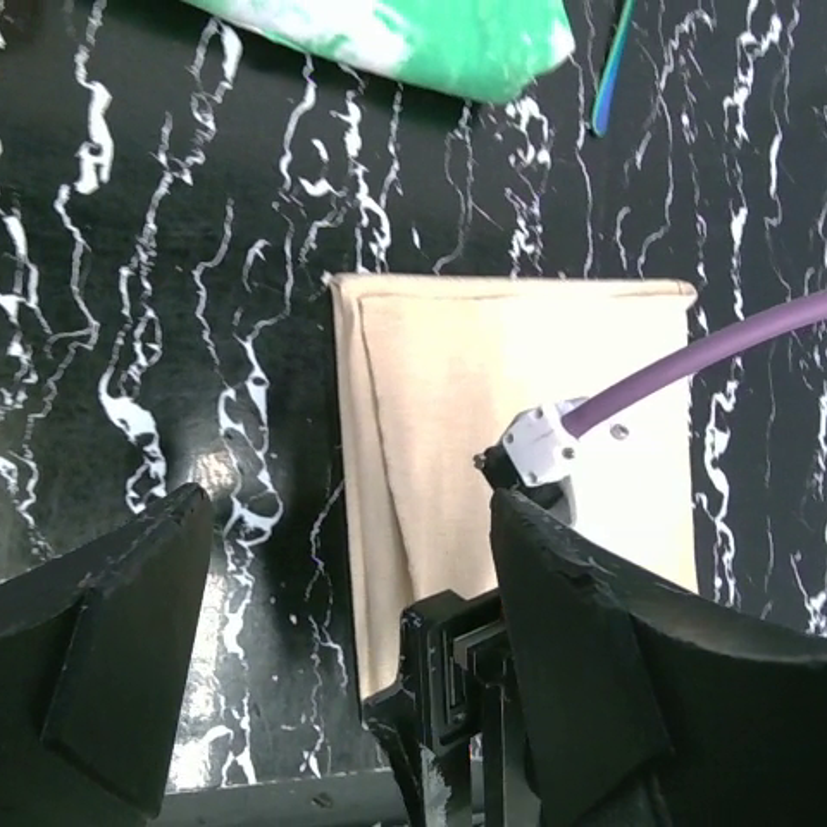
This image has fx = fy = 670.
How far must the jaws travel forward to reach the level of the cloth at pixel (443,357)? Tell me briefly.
Around 18.2 centimeters forward.

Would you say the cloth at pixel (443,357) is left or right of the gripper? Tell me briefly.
I'm going with right.

